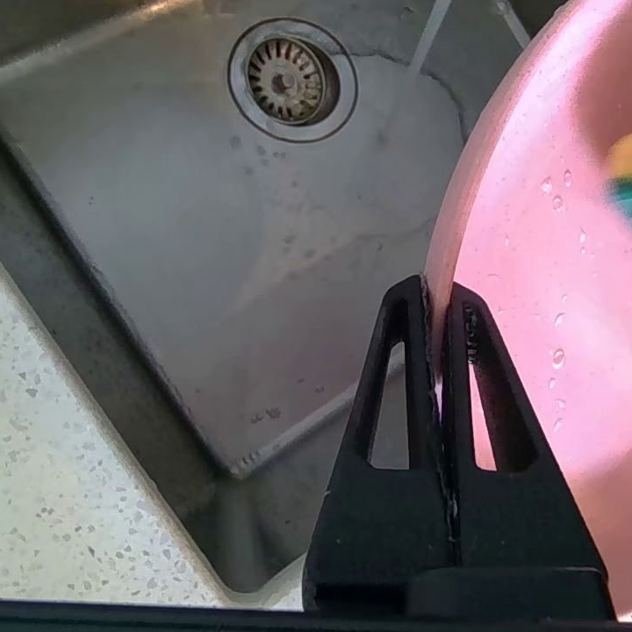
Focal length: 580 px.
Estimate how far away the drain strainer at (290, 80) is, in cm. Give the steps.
Physical size ≈ 11.8 cm
Edges: (229, 80), (355, 80)
Apparent size = 355 − 229 = 126 px
Depth = focal length × physical size ÷ apparent size = 580 × 11.8 ÷ 126 = 54.3 cm
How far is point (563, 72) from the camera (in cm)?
14.3
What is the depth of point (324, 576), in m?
0.07
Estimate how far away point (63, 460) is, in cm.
24.5
